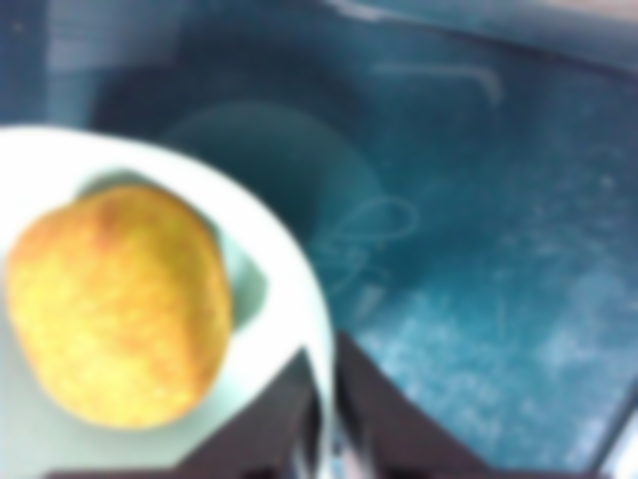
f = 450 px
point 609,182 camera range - 0.12 m
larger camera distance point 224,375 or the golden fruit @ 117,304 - point 224,375
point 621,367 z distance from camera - 0.13 m
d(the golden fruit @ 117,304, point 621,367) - 0.14 m
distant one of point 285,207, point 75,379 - point 285,207
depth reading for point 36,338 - 0.11 m
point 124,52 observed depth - 0.14 m
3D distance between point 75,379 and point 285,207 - 0.07 m
